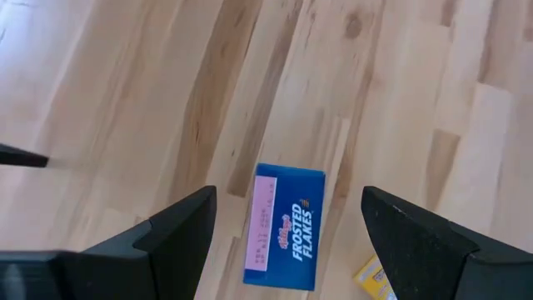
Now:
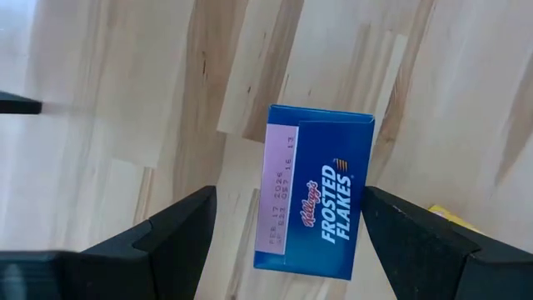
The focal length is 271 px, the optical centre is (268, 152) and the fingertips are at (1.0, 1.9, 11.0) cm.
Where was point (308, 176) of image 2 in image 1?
[283, 211]
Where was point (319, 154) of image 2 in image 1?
[290, 196]
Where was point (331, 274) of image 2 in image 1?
[299, 286]
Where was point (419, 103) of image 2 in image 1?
[362, 168]
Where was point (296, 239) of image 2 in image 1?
[274, 259]
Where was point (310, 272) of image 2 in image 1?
[283, 285]
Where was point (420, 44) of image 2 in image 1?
[360, 125]
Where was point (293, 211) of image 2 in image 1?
[272, 237]
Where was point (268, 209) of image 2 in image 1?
[255, 236]
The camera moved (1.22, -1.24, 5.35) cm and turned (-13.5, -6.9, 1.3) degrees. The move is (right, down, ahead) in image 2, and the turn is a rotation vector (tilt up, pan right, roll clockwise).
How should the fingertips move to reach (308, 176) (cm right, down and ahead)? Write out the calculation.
Match in image 1: (283, 211)
Lens distortion: small
Corrected for the turn = (283, 211) rotated by (13.5, 6.9, -1.3) degrees = (316, 146)
Disparity in y = 146 - 176 = -30 px
Pixels from centre = 146 - 152 = -6 px
Depth = (focal length · move down - pixels from centre · move ahead) / disparity = (271 · (-1.24) - (-6) · 5.35) / (-30) = (-336.04 - (-32.1)) / (-30) = -303.94 / (-30) = 10.1 cm
Right of the camera = (x - centre x) · depth / focal length = (308 - 268) · 10.1 / 271 = 1.5 cm
Down from the camera = (y - centre y) · depth / focal length = (176 - 152) · 10.1 / 271 = 0.9 cm
Offset = (right, down, depth) - fingertips = (1.5, 0.9, 10.1) - (1.0, 1.9, 11.0) = (0.5, -1.0, -0.9) cm
Would the fingertips close on that exact spot? maybe
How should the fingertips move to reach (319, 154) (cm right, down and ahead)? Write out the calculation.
Match in image 1: (290, 196)
Lens distortion: small
Corrected for the turn = (290, 196) rotated by (13.5, 6.9, -1.3) degrees = (323, 131)
Disparity in y = 131 - 154 = -23 px
Pixels from centre = 131 - 152 = -21 px
Depth = (focal length · move down - pixels from centre · move ahead) / disparity = (271 · (-1.24) - (-21) · 5.35) / (-23) = (-336.04 - (-112.35)) / (-23) = -223.69 / (-23) = 9.7 cm
Right of the camera = (x - centre x) · depth / focal length = (319 - 268) · 9.7 / 271 = 1.8 cm
Down from the camera = (y - centre y) · depth / focal length = (154 - 152) · 9.7 / 271 = 0.1 cm
Offset = (right, down, depth) - fingertips = (1.8, 0.1, 9.7) - (1.0, 1.9, 11.0) = (0.8, -1.8, -1.3) cm
Would the fingertips close on that exact spot? no
